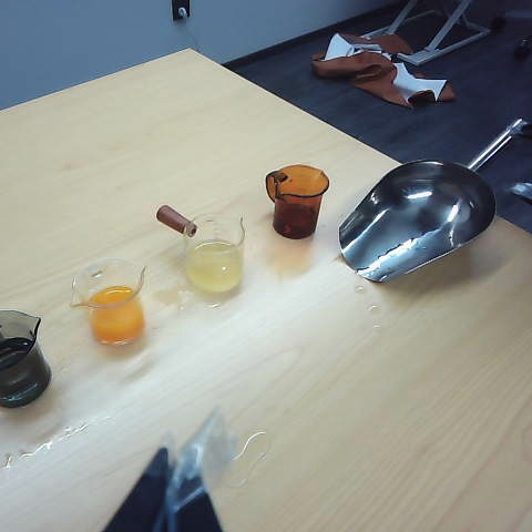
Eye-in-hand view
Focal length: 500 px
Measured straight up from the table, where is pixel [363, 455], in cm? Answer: 0.0 cm.
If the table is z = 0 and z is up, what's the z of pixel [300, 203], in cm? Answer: 5.1 cm.
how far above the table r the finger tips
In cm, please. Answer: 28.8 cm.
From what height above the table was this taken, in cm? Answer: 38.3 cm.
